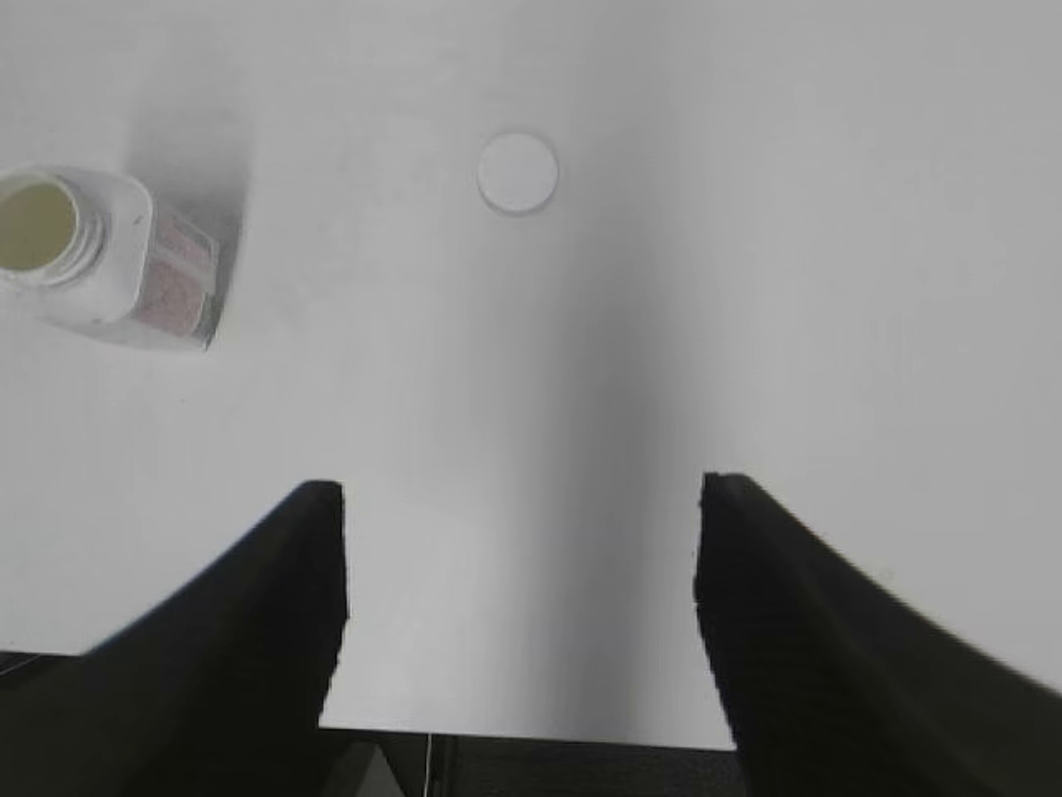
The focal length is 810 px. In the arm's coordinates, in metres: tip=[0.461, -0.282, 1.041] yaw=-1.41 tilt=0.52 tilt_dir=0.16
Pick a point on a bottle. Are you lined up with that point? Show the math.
Bottle: pixel (102, 261)
Going straight down, the gripper lands at: (517, 477)
Offset right in the image: about -0.143 m
Offset up in the image: about 0.079 m
Image right, in the arm's axes = (cos(yaw), sin(yaw)) = (cos(-1.41), sin(-1.41)) = (0.160, -0.987)
Image up, in the arm's axes = (-sin(yaw), cos(yaw)) = (0.987, 0.160)
Move = offset right * image right + offset up * image up = -0.143 * (0.160, -0.987) + 0.079 * (0.987, 0.160) = (0.055, 0.154) m
Goal = tip + move = (0.461, -0.282) + (0.055, 0.154) = (0.516, -0.128) m
Distance to move = sqrt(0.055^2 + 0.154^2) = 0.164 m
Lined up (within 0.02 m)? 0.164 >= 0.02, so no
